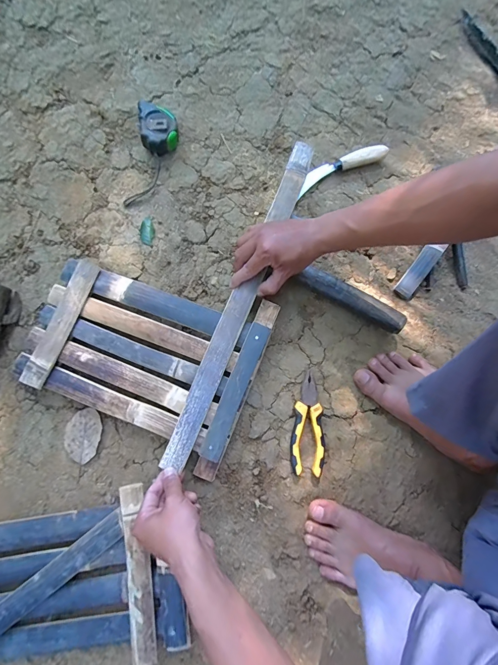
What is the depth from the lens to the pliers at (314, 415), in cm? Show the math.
Opposite edges: (312, 373), (312, 473)
Real size across the view ≈ 15.2 cm
Apparent size = 473 − 373 = 100 px
Focal length ≈ 330 px
Distance from the camera = focal length × real size / apparent size = 330 × 15.2 / 100 = 50.2 cm
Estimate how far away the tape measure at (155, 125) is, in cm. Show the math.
Opposite edges: (158, 106), (158, 156)
Real size across the view ≈ 9.0 cm
Apparent size = 156 − 106 = 50 px
Distance from the camera = focal length × real size / apparent size = 330 × 9.0 / 50 = 59.4 cm
